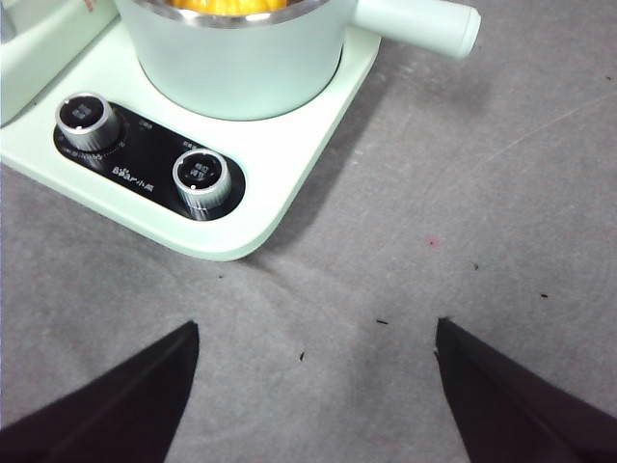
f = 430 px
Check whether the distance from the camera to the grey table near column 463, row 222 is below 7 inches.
No
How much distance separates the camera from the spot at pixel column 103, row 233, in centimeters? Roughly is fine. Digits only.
32
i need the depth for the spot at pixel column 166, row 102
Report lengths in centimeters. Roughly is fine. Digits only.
31
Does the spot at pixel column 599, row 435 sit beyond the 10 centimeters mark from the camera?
No
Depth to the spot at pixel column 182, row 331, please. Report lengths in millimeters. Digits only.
114
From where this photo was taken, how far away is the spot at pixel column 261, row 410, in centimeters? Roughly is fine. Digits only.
28
